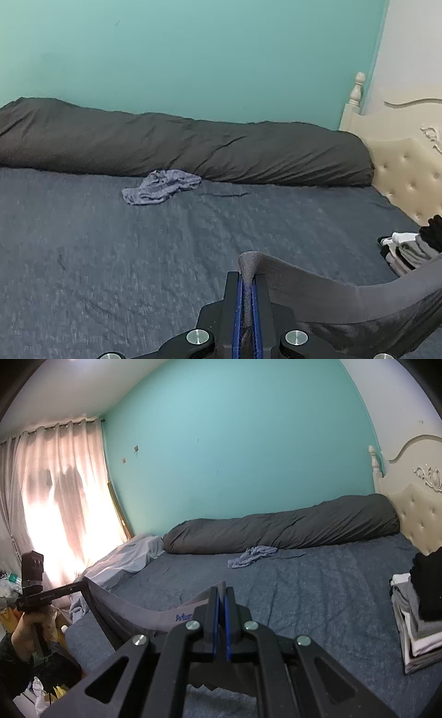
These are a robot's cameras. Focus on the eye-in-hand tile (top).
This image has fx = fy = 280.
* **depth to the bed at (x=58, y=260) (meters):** 0.596
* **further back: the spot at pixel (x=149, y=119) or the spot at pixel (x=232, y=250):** spot at pixel (x=149, y=119)
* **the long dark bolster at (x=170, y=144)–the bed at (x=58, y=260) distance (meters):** 0.614
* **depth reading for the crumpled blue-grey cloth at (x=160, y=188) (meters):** 0.972
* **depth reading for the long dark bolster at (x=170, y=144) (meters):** 1.079
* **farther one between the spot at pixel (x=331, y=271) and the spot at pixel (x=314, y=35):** spot at pixel (x=314, y=35)
